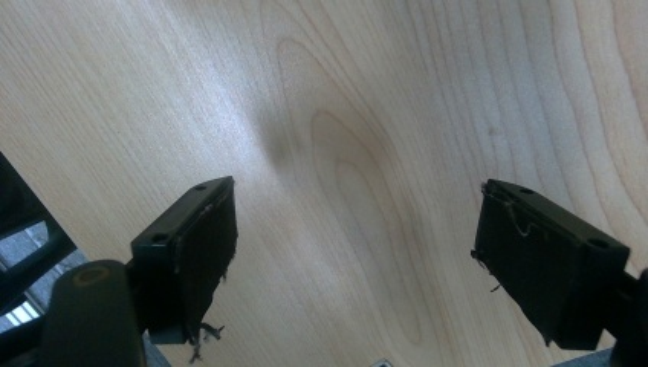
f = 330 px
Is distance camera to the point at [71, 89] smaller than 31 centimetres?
yes

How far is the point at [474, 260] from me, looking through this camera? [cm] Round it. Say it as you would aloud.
fifteen centimetres

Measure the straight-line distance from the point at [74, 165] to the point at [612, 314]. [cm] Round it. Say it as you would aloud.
eighteen centimetres

